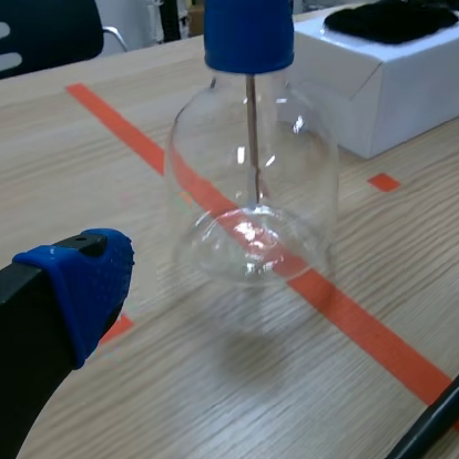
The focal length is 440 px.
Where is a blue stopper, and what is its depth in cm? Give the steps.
Position in the image: (248, 33)
Endpoints: (204, 31), (292, 28)
Size in the image = sqrt((292 - 204)**2 + (31 - 28)**2) = 88 px
Real size ~ 3.7 cm
Depth = focal length * real size / size in the image = 440 * 3.7 / 88 = 18.5 cm
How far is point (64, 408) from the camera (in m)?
0.186
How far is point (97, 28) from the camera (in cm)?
88.0
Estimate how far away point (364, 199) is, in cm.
30.4
